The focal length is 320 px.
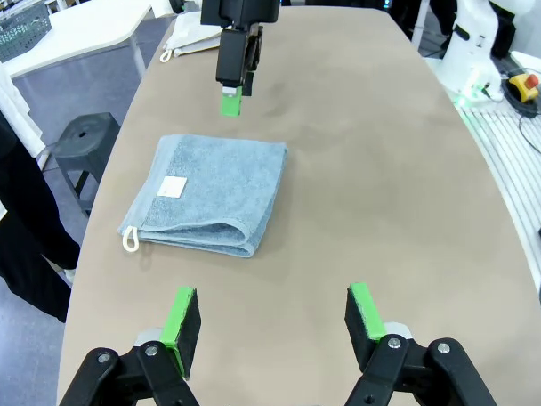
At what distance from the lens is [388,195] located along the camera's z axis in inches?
15.90

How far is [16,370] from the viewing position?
1.013m

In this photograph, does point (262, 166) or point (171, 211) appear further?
point (262, 166)

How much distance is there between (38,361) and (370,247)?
150.2cm

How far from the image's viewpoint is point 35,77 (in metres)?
2.521

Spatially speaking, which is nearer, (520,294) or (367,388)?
(367,388)

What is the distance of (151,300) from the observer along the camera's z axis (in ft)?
1.095

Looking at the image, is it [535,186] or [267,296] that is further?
[535,186]

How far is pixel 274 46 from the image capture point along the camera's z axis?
0.636 metres

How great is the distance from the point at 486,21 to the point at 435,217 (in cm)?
58.1

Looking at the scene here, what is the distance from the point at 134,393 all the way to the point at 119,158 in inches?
17.42

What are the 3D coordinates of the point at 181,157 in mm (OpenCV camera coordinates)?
(-128, -66, 451)

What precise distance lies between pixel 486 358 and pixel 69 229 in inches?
68.88

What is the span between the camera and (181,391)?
73mm

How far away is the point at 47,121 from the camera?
202.6 centimetres

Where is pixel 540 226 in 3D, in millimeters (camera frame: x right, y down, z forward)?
(579, 47, 516)

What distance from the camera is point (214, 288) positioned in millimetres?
341

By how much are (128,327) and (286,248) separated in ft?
0.659

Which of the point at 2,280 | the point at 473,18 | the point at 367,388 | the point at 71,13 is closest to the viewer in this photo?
the point at 367,388

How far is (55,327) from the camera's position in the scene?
1153mm

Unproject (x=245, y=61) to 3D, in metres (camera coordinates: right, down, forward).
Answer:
(-0.029, -0.161, 0.345)

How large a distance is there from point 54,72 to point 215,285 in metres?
3.304

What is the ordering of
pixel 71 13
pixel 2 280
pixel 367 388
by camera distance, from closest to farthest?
1. pixel 367 388
2. pixel 71 13
3. pixel 2 280
